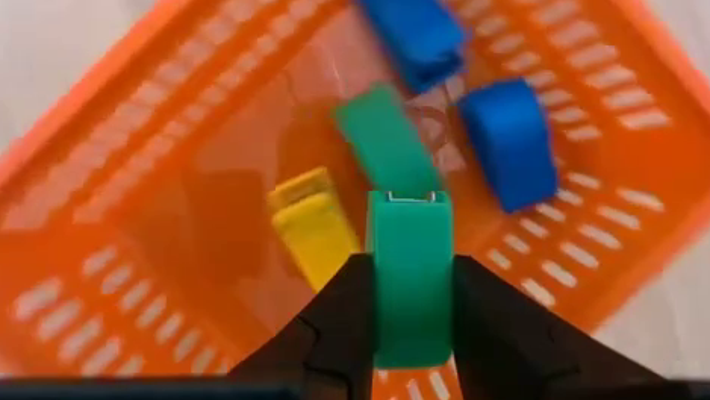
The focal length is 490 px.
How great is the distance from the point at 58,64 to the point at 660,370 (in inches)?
8.81

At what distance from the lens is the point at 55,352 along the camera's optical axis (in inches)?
4.41

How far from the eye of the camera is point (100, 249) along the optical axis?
14.8 centimetres

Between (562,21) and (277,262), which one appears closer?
(562,21)

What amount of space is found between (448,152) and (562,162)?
35 millimetres

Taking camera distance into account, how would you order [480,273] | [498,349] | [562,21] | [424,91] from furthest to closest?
[424,91] → [562,21] → [480,273] → [498,349]

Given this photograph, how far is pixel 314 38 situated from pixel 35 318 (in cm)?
10.4

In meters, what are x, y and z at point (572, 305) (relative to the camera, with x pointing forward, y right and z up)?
(0.119, 0.054, -0.026)

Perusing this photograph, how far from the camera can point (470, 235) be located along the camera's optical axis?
160 mm

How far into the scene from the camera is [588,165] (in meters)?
0.143

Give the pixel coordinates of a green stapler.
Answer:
(411, 281)

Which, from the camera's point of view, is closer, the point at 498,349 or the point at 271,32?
the point at 498,349

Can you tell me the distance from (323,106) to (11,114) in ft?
0.311

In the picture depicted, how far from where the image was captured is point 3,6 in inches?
5.86

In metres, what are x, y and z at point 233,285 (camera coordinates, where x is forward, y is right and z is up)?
(0.160, -0.039, -0.028)

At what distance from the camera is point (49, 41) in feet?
0.493

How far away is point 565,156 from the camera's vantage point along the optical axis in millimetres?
148

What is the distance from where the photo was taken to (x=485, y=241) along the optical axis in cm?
16.0

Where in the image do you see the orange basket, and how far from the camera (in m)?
[85,152], 0.116 m
